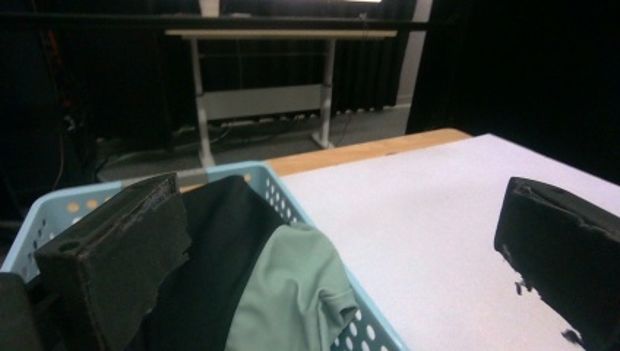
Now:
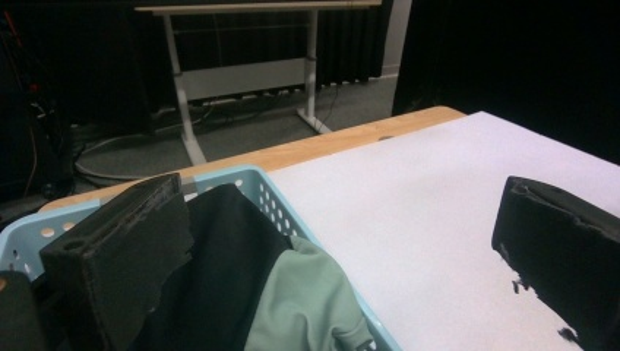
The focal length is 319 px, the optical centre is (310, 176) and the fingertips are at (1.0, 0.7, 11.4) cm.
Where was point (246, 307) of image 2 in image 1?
[243, 270]
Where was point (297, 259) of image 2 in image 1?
[293, 233]
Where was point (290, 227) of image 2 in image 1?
[291, 215]
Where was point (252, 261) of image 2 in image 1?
[252, 234]
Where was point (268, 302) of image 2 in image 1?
[263, 265]
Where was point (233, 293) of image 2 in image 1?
[232, 258]
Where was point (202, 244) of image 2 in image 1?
[208, 221]
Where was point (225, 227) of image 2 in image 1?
[230, 208]
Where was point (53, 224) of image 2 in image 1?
[78, 200]
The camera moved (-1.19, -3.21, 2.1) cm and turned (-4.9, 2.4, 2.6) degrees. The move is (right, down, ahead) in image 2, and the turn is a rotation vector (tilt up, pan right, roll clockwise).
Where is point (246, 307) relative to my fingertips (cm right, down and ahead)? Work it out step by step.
Match in image 1: (243, 270)
Lens distortion: small
Corrected for the turn = (243, 270) rotated by (4.9, -2.4, -2.6) degrees = (234, 245)
Parallax in y = 245 − 307 = -62 px
Pixels from centre = 245 − 176 = 69 px
Depth = (focal length × move down − pixels from centre × move ahead) ÷ parallax = (319 × (-3.21) − 69 × 2.1) ÷ (-62) = (-1023.99 − 144.9) ÷ (-62) = -1168.89 ÷ (-62) = 18.9 cm
Right of the camera = (x − centre x) × depth ÷ focal length = (246 − 310) × 18.9 ÷ 319 = -3.8 cm
Down from the camera = (y − centre y) × depth ÷ focal length = (307 − 176) × 18.9 ÷ 319 = 7.8 cm
From the fingertips = (right, down, depth) − fingertips = (-3.8, 7.8, 18.9) − (1.0, 0.7, 11.4) = (-4.8, 7.1, 7.5) cm
Between the fingers? no
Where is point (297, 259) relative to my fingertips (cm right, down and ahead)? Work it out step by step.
Match in image 1: (293, 233)
Lens distortion: small
Corrected for the turn = (293, 233) rotated by (4.9, -2.4, -2.6) degrees = (282, 206)
Parallax in y = 206 − 259 = -53 px
Pixels from centre = 206 − 176 = 30 px
Depth = (focal length × move down − pixels from centre × move ahead) ÷ parallax = (319 × (-3.21) − 30 × 2.1) ÷ (-53) = (-1023.99 − 63) ÷ (-53) = -1086.99 ÷ (-53) = 20.5 cm
Right of the camera = (x − centre x) × depth ÷ focal length = (297 − 310) × 20.5 ÷ 319 = -0.8 cm
Down from the camera = (y − centre y) × depth ÷ focal length = (259 − 176) × 20.5 ÷ 319 = 5.3 cm
From the fingertips = (right, down, depth) − fingertips = (-0.8, 5.3, 20.5) − (1.0, 0.7, 11.4) = (-1.8, 4.6, 9.1) cm
Between the fingers? no
